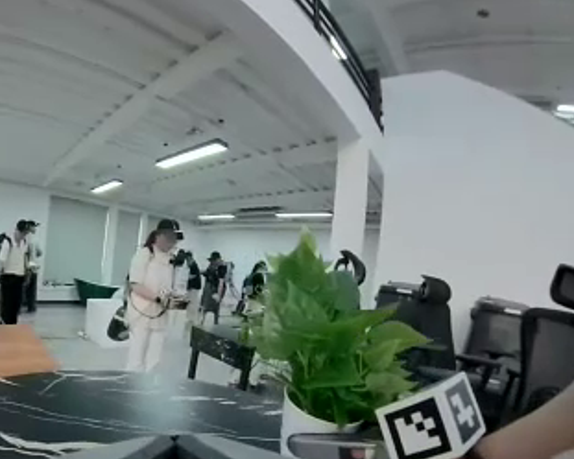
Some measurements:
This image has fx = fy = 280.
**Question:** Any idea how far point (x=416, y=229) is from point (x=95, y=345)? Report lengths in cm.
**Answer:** 437.2cm

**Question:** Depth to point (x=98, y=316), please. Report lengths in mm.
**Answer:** 3128mm

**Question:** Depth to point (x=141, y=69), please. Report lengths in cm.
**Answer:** 214.8cm

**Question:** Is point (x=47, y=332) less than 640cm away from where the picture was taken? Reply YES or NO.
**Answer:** YES

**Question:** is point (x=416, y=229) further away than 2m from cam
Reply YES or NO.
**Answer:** YES

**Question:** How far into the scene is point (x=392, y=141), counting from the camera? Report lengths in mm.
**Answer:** 3889mm

